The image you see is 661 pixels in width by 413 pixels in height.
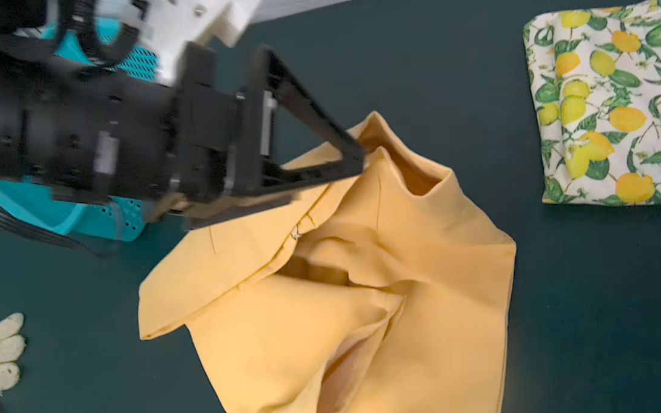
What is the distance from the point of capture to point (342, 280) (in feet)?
1.074

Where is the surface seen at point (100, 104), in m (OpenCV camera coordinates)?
(-0.099, -0.041, 0.171)

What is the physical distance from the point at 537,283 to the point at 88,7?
13.01 inches

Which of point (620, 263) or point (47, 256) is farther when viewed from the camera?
point (47, 256)

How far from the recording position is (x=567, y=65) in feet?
1.160

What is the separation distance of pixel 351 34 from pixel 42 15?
16.08 inches

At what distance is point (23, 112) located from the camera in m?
0.158

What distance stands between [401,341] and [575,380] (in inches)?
4.74

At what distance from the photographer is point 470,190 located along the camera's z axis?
37.3 cm

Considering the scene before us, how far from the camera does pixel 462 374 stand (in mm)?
308

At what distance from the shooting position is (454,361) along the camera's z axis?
0.313 m

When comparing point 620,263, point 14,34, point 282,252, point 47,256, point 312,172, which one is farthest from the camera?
point 47,256

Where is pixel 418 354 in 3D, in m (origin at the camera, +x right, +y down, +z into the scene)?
(0.069, 0.111, 0.322)

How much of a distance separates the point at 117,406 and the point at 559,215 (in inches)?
17.81

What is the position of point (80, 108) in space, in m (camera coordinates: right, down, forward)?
(-0.106, -0.038, 0.168)

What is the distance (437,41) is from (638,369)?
34.0 centimetres

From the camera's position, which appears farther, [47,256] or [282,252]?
[47,256]

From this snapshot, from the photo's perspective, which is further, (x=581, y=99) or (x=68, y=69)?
(x=581, y=99)

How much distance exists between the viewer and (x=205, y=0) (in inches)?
8.65

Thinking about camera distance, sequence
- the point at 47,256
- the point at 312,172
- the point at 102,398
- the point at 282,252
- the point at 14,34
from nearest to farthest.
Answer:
the point at 14,34 < the point at 312,172 < the point at 282,252 < the point at 102,398 < the point at 47,256

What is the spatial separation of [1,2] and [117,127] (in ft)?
0.179

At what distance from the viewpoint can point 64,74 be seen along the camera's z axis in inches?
6.52

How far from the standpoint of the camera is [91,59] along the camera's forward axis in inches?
7.04
